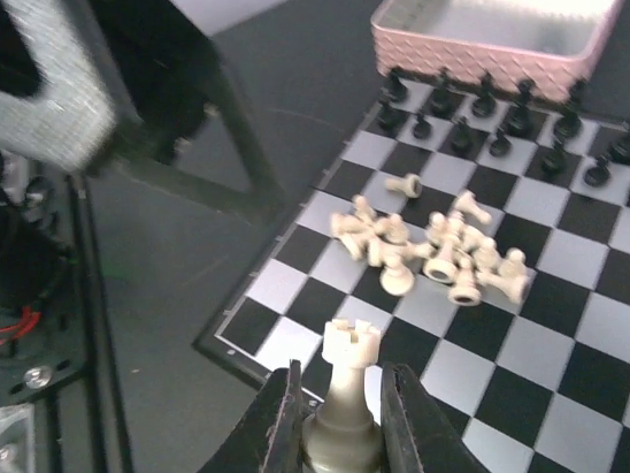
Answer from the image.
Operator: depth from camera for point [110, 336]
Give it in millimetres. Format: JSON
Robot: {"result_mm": 333}
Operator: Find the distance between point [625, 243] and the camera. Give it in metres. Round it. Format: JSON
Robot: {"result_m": 0.26}
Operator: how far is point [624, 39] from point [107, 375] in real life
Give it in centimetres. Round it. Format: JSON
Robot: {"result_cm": 48}
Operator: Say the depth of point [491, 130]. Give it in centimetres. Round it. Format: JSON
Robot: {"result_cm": 33}
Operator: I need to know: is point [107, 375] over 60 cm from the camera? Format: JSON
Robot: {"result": false}
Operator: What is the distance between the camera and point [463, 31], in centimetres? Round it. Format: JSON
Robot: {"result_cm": 41}
